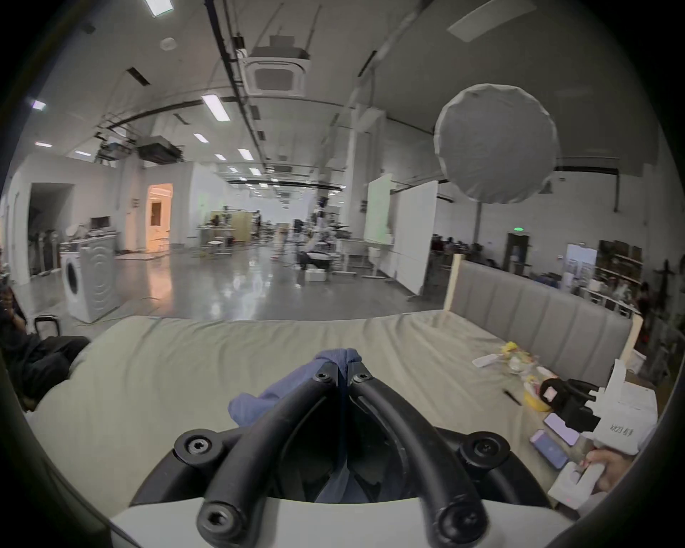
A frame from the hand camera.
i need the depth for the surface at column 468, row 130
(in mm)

839 mm

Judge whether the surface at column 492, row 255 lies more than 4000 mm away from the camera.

Yes

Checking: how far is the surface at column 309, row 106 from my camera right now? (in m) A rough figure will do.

4.96 m

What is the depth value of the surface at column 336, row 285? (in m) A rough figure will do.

3.45 m

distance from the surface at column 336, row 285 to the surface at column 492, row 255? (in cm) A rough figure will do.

706 cm

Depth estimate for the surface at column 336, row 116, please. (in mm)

5388 mm

